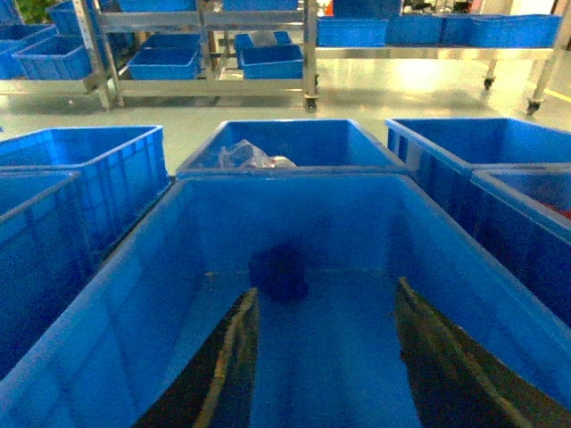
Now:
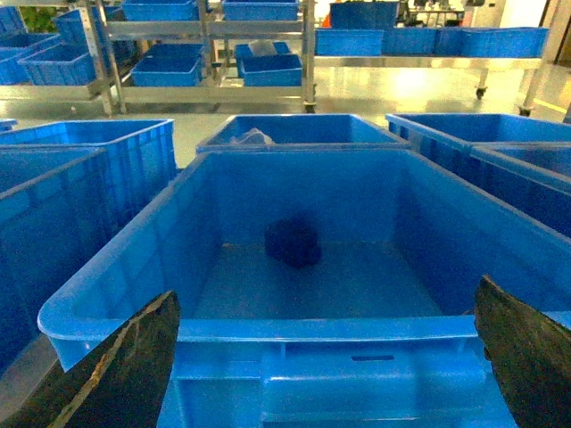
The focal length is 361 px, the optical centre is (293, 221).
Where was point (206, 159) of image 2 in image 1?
[184, 187]
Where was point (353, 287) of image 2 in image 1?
[341, 328]
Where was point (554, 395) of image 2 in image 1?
on the gripper
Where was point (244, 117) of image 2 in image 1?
[236, 123]
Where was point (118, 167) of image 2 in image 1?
[98, 187]
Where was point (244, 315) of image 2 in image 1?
hidden
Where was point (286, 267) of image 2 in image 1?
[271, 301]
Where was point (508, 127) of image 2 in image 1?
[514, 135]
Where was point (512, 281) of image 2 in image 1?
[508, 362]
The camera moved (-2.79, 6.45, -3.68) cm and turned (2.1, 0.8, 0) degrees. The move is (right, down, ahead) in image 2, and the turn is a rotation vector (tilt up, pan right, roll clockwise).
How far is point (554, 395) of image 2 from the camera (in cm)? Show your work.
Same point in image 1: it moves with the camera, so can't triangulate
Estimated depth ≈ 7.3 cm
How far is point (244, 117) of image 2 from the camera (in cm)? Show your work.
Same point in image 1: (236, 123)
Lens distortion: small
Corrected for the turn = (236, 123) rotated by (-2.1, -0.8, 0) degrees = (231, 137)
Parallax in y = 137 - 117 = 20 px
Pixels from centre = 137 - 221 = -84 px
Depth = (focal length · move down - pixels from centre · move ahead) / parallax = (361 · 6.45 - (-84) · (-3.68)) / 20 = (2328.45 - 309.12) / 20 = 2019.33 / 20 = 101.0 cm
